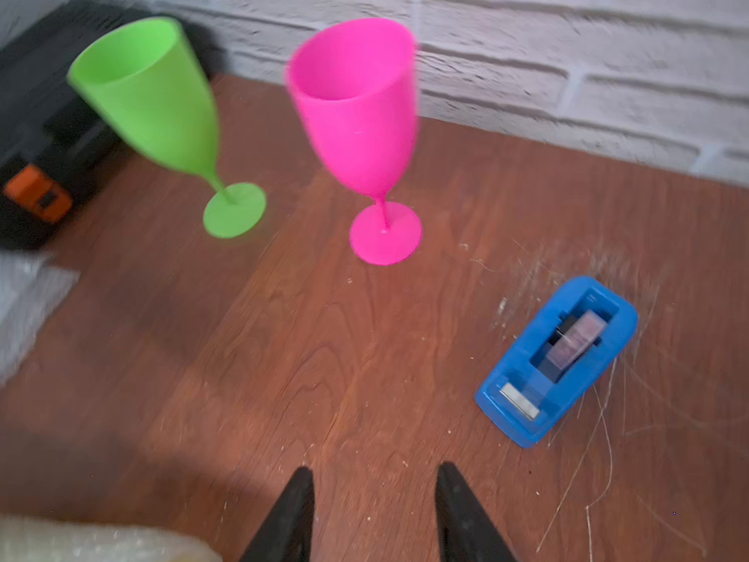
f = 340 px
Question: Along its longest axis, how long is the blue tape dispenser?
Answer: roughly 4.8 in

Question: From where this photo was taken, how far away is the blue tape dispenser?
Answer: roughly 8.7 in

